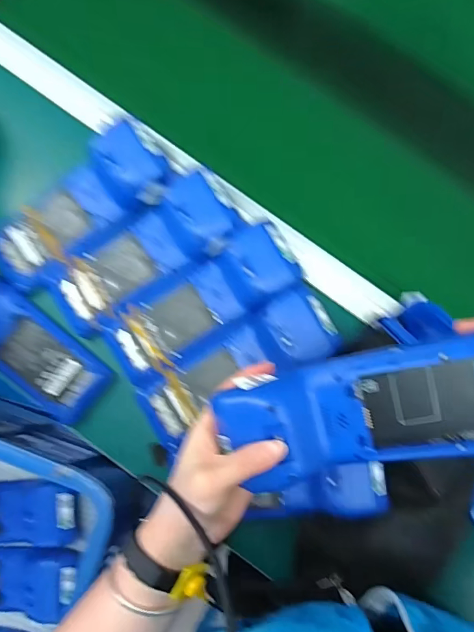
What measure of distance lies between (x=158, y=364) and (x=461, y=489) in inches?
13.55

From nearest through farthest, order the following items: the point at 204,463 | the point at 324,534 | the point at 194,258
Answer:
the point at 204,463, the point at 324,534, the point at 194,258

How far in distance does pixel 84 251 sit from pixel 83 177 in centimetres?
8.1

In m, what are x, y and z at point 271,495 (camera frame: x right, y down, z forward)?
(0.037, 0.191, 0.429)

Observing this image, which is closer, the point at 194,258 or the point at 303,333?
the point at 303,333

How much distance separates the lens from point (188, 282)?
1.628ft

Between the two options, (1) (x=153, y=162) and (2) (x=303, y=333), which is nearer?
(2) (x=303, y=333)

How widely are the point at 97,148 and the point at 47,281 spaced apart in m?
0.156

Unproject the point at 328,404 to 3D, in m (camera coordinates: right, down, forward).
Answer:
(0.066, 0.066, 0.301)

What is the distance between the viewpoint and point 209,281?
48.8cm

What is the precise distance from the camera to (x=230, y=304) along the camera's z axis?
19.02 inches

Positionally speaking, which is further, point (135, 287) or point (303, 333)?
point (135, 287)

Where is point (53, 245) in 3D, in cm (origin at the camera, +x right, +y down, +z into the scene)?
(-20.5, -7.2, 51.8)

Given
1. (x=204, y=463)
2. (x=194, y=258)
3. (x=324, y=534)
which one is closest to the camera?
(x=204, y=463)

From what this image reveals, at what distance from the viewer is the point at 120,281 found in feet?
1.662

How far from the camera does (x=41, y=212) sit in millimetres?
528

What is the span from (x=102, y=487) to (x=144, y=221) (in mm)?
286

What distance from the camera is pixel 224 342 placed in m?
0.485

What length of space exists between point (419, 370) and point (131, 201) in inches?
14.19

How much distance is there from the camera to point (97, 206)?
1.695 feet

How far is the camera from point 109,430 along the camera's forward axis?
19.25 inches

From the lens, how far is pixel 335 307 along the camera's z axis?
1.607 ft

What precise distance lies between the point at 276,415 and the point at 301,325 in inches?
6.77
